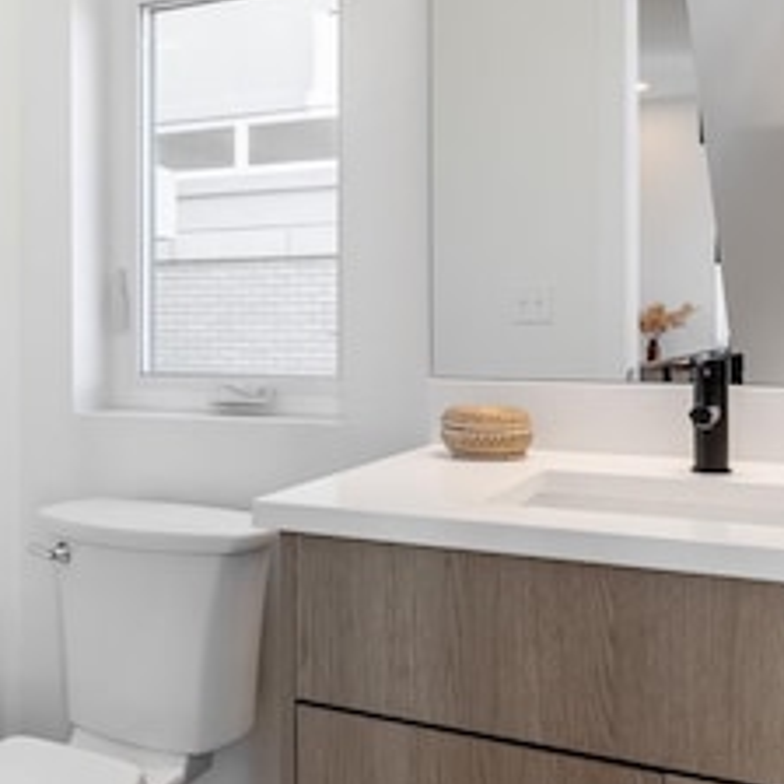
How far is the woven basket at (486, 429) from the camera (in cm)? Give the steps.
Opposite edges: (439, 432), (533, 432)
Actual size ≈ 13.8 cm
Size in the image = 533 - 439 = 94 px
Focal length ≈ 980 px
Depth = focal length * actual size / size in the image = 980 * 13.8 / 94 = 143.9 cm
